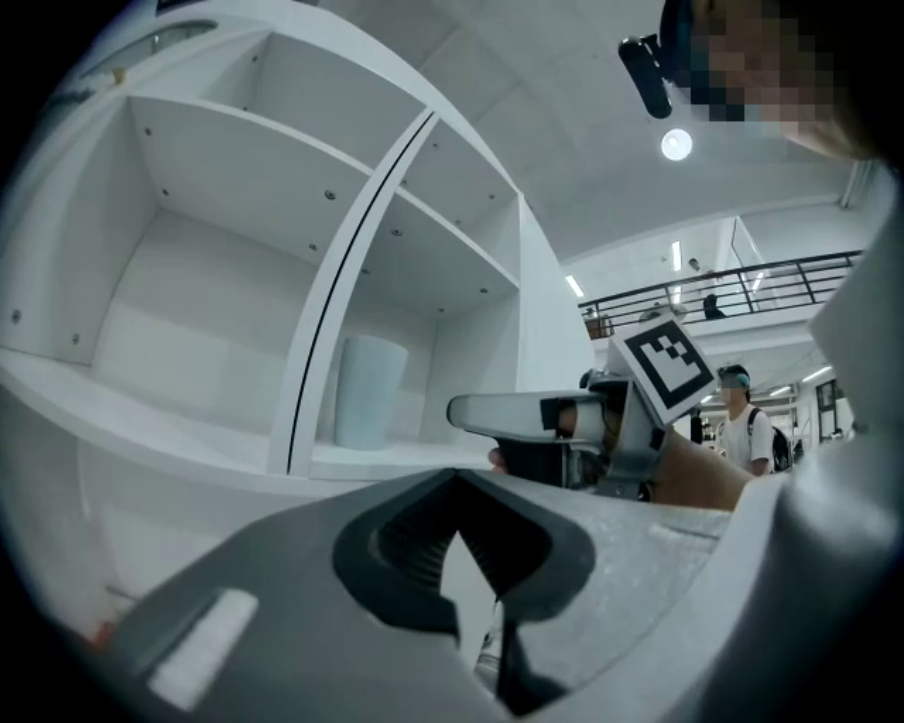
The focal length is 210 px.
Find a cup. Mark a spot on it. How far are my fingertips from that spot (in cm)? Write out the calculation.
Where the fingertips would meet: at (468, 459), depth ≈ 11.0 cm
Cup: at (372, 393), depth ≈ 21.9 cm
Forward = object depth - fingertip depth = 21.9 - 11.0 = 10.9 cm
Right of the fingertips ≈ -9.5 cm
Down from the fingertips ≈ -2.0 cm
Straight-line distance = sqrt(forward^2 + right^2 + down^2) = sqrt(10.9^2 + (-9.5)^2 + (-2.0)^2) = 14.6 cm
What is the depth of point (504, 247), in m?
0.42
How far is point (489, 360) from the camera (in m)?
0.37
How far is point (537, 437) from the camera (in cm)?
11.1
